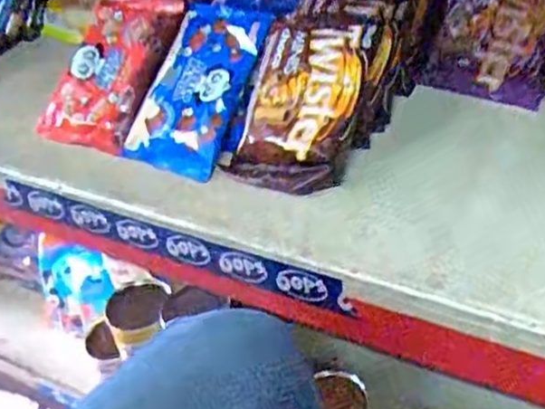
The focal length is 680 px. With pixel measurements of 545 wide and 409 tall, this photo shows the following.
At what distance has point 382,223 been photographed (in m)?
0.463

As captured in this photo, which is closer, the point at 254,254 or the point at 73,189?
the point at 254,254

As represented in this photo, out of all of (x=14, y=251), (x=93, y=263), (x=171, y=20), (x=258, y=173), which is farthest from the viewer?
(x=14, y=251)

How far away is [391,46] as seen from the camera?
52.7 centimetres

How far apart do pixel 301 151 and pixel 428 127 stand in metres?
0.112

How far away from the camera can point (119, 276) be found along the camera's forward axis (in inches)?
32.79

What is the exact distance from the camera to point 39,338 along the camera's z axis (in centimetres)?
97.8

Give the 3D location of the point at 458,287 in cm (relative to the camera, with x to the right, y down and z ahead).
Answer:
(11.6, 5.2, 41.8)

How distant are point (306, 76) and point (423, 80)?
0.389ft

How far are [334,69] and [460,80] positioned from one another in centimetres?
11.5

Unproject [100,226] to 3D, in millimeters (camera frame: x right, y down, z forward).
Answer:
(-134, 17, 537)

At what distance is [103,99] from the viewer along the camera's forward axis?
0.588 metres

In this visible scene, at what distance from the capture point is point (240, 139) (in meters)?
0.524

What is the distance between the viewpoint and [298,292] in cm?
46.5

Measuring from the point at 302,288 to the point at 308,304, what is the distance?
0.045ft

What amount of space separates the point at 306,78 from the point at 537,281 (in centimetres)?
21.8

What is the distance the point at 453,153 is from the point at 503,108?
69mm

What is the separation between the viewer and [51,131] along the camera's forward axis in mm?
581

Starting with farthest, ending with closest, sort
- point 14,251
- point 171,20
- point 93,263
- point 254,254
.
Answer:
1. point 14,251
2. point 93,263
3. point 171,20
4. point 254,254

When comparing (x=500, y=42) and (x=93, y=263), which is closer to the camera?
(x=500, y=42)

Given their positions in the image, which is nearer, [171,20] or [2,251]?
[171,20]

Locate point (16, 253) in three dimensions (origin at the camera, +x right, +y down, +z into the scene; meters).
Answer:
(-0.374, 0.071, 1.022)

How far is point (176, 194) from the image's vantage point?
0.519 meters
